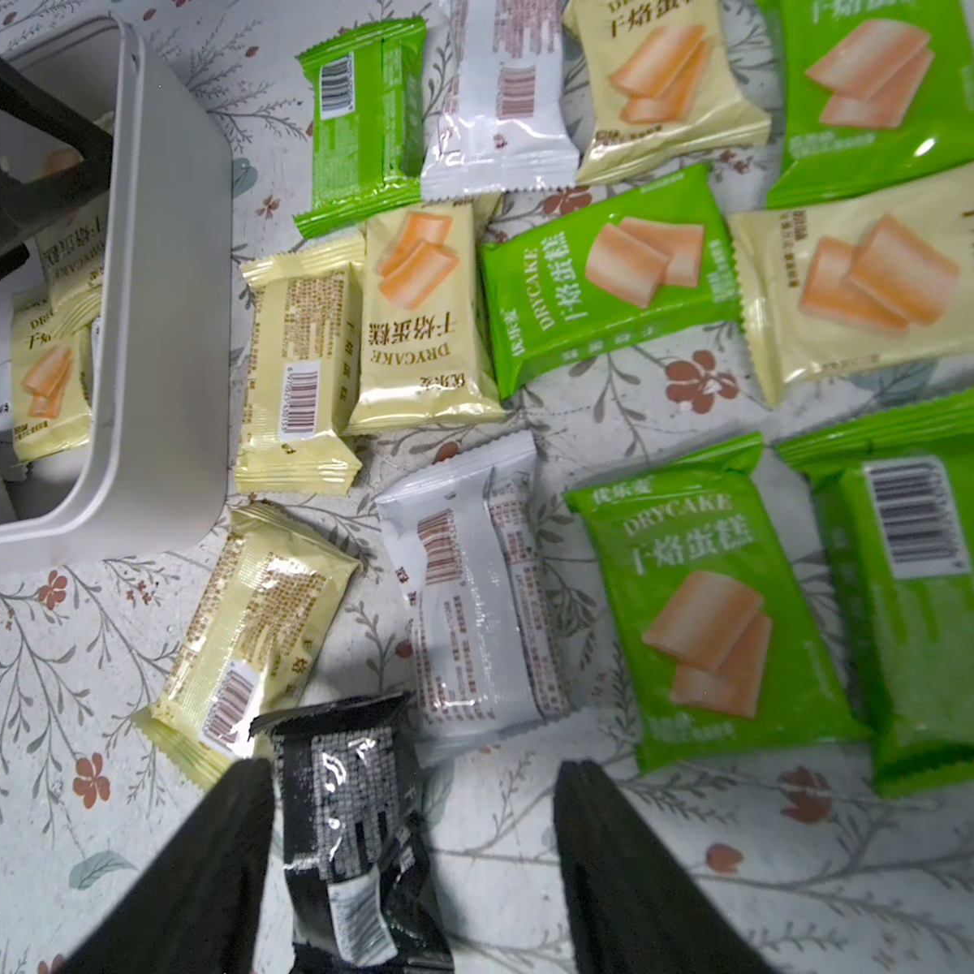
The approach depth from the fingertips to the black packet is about 23 millimetres.
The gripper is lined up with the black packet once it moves 17 millimetres left and 60 millimetres down.
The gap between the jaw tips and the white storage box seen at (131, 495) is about 128 millimetres.
